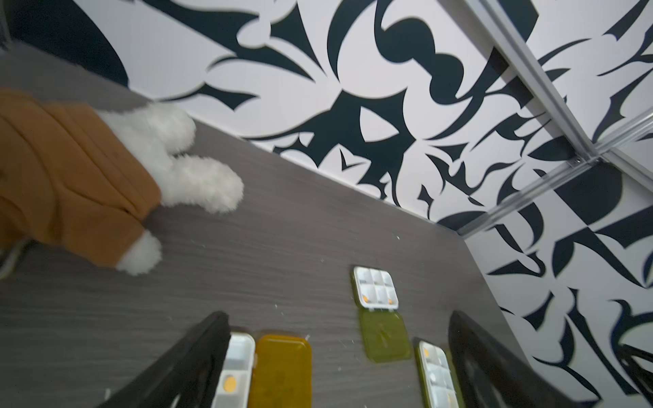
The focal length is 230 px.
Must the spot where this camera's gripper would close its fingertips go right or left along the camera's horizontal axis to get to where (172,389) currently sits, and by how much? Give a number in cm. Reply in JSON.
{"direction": "left", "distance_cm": 4.7}

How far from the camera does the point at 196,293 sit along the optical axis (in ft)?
0.869

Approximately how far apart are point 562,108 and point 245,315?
756 mm

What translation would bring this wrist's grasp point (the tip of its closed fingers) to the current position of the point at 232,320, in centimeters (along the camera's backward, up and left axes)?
(-17.4, -8.6, 11.7)

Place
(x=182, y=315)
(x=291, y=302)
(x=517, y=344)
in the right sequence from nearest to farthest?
(x=182, y=315) → (x=291, y=302) → (x=517, y=344)

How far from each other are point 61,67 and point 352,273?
566 mm

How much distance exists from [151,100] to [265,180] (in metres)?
0.245

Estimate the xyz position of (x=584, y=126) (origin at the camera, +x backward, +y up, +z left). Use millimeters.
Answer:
(-611, 176, -680)

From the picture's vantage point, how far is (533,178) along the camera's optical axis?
75.9 cm

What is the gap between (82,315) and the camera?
20.4 centimetres

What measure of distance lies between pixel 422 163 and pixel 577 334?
57.8cm

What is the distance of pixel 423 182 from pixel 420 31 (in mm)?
391

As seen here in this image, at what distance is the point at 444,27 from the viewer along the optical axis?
1.344 ft

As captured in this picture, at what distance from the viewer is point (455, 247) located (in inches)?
31.64

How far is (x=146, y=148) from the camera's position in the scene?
0.806 feet

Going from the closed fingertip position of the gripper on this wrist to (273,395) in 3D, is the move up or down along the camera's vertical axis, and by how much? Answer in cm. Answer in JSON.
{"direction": "down", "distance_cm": 15.2}

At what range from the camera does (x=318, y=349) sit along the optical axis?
30.8cm

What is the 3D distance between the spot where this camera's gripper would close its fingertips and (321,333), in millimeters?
264

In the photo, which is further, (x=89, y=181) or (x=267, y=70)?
(x=267, y=70)

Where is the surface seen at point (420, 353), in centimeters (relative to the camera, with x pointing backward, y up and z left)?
(-39.4, -25.4, -15.3)

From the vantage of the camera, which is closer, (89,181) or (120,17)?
(89,181)

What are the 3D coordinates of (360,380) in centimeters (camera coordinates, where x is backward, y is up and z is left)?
(-31.7, -23.9, -4.0)

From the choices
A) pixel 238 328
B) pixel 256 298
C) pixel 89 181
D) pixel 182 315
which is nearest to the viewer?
pixel 89 181

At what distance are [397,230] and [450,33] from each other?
430 mm

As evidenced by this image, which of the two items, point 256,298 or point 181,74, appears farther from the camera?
point 181,74

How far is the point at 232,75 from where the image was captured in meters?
0.418

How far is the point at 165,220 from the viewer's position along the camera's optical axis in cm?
29.3
